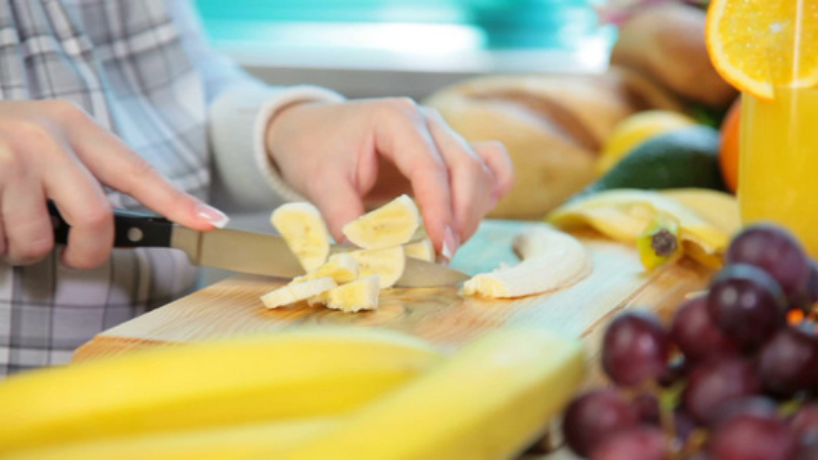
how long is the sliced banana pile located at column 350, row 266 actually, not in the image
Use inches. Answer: Around 3.6 inches, longest side.
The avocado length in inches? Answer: It comes to about 3.8 inches.
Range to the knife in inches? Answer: It's roughly 32.4 inches from the lens.
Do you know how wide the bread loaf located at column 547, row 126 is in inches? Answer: 4.0 inches
